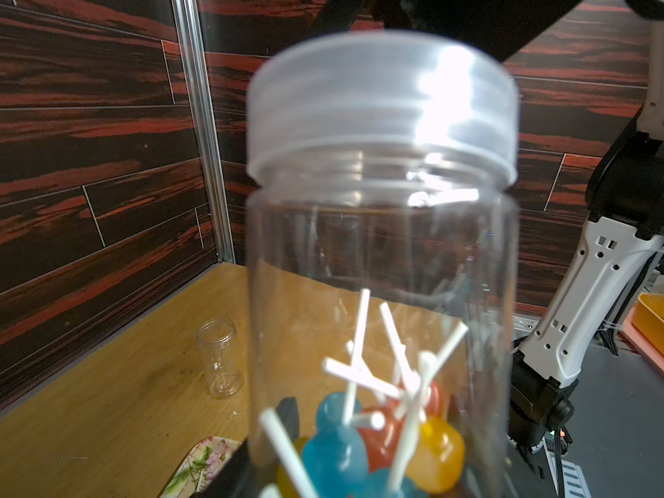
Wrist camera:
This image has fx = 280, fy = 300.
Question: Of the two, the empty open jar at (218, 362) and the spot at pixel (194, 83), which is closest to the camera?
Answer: The empty open jar at (218, 362)

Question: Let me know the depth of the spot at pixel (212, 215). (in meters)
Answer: About 0.831 m

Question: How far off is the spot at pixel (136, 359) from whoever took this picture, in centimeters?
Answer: About 55.2 cm

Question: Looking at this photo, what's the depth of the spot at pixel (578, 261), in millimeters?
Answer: About 275 mm

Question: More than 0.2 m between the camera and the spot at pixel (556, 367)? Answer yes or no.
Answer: Yes

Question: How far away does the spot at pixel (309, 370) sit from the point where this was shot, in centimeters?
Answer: About 6.1 cm

